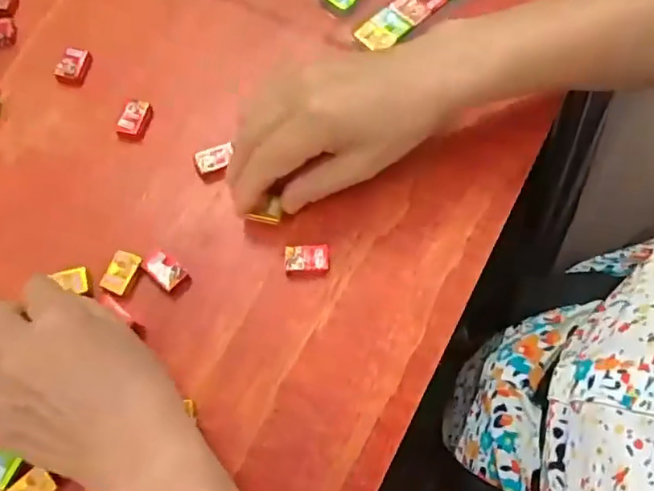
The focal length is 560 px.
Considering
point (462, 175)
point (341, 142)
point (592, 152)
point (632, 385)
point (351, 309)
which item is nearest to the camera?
point (632, 385)

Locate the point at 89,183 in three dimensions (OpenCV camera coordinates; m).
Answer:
(-0.155, -0.040, 0.362)

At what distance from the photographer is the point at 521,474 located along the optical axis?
1.101ft

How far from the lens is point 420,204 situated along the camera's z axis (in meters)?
0.354

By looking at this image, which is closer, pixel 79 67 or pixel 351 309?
pixel 351 309

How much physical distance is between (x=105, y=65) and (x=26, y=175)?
3.71 inches

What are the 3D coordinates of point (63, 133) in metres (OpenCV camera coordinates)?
(-0.177, -0.075, 0.371)

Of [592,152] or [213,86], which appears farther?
[592,152]

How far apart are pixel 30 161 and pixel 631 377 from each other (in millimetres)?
364

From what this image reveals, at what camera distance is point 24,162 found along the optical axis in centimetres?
36.2

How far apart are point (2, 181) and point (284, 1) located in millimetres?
229

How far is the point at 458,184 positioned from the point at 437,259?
0.053 m

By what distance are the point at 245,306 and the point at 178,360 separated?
0.163ft

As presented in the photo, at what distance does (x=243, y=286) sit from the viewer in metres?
0.334

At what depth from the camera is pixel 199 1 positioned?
408 mm

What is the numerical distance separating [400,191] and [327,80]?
3.85 inches

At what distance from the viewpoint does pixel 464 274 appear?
0.336 meters

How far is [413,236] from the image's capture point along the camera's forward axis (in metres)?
0.346

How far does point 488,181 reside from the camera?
0.356 meters

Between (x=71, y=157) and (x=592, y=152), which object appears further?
(x=592, y=152)

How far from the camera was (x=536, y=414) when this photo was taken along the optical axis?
0.342 meters

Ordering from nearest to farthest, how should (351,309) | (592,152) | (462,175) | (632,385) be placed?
(632,385)
(351,309)
(462,175)
(592,152)

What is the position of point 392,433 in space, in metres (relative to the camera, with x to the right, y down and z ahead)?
(0.036, 0.102, 0.303)
